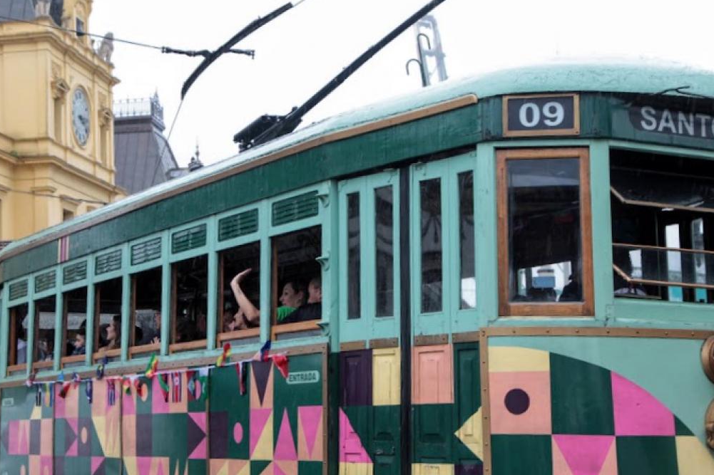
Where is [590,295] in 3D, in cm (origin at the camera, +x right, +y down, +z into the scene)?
(110, 27, 693)

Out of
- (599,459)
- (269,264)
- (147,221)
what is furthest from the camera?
(147,221)

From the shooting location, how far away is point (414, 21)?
9720 millimetres

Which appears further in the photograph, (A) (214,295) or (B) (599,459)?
(A) (214,295)

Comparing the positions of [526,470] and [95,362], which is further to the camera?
[95,362]

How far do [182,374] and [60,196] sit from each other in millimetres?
38580

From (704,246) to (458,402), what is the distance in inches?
61.4

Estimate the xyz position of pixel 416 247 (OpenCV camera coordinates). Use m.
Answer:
(0.30, 0.05, 7.48)

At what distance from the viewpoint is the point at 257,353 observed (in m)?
8.65

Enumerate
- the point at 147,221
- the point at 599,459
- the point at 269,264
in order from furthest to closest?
the point at 147,221, the point at 269,264, the point at 599,459

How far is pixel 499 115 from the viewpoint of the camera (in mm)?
7134

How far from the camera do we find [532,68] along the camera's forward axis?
718 centimetres

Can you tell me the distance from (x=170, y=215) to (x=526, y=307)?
3571 mm

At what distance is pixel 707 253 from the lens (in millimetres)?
7398

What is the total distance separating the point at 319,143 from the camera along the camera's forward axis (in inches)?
322

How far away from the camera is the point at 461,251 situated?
7249mm

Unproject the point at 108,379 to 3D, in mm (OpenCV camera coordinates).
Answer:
(-1809, 1040, 10640)

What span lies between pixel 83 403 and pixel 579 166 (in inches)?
210

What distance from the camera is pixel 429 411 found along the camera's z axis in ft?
23.8

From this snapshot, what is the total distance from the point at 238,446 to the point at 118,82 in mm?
45685

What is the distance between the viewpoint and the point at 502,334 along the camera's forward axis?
6.96m

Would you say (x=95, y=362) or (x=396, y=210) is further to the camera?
(x=95, y=362)

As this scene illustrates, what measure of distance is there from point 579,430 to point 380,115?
6.76 feet
